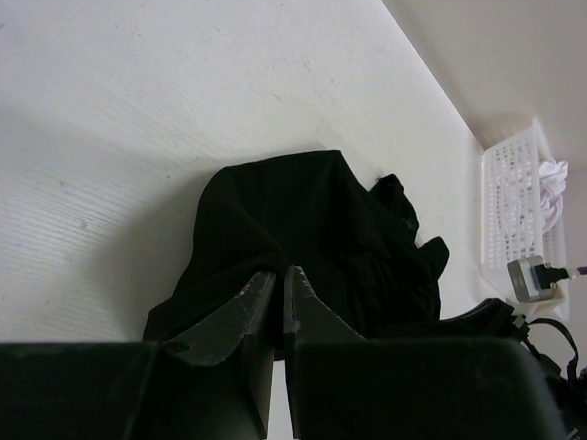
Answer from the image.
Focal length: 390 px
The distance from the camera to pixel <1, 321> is 189 mm.
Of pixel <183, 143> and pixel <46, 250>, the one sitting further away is pixel <183, 143>.
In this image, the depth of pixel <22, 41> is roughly 213 mm.
